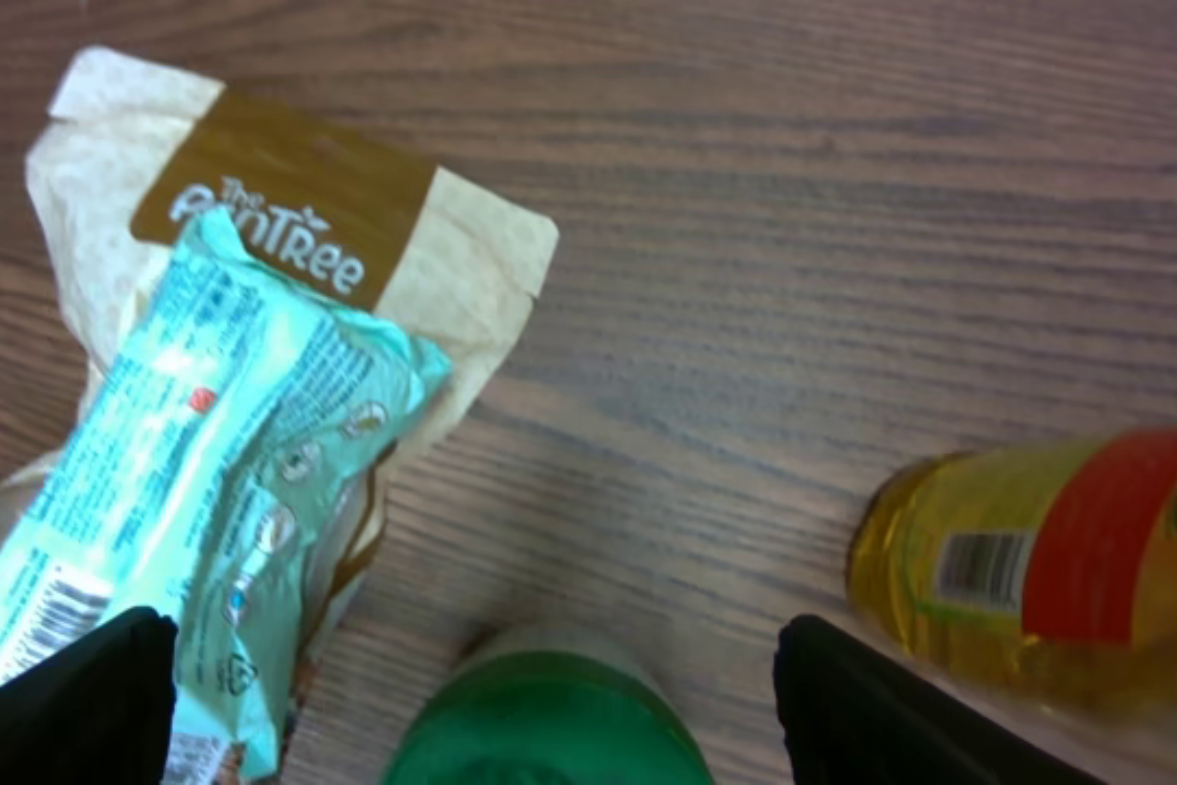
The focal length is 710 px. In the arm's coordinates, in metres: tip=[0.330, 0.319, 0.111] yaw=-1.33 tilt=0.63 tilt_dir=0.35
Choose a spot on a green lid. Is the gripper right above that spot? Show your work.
Green lid: at (543, 720)
Spot straight below the gripper: (521, 585)
Offset right in the picture ≈ 0.008 m
Offset up in the picture ≈ -0.015 m
Picture right, in the arm's axes = (cos(yaw), sin(yaw)) = (cos(-1.33), sin(-1.33)) = (0.238, -0.971)
Picture up, in the arm's axes = (-sin(yaw), cos(yaw)) = (0.971, 0.238)
Move = offset right × picture right + offset up × picture up = 0.008 × (0.238, -0.971) + (-0.015) × (0.971, 0.238) = (-0.013, -0.011) m
Goal = tip + move = (0.330, 0.319) + (-0.013, -0.011) = (0.317, 0.308) m
Distance to move = √((-0.013)² + (-0.011)²) = 0.017 m
Lined up (within 0.02 m)? 0.017 < 0.02, so yes
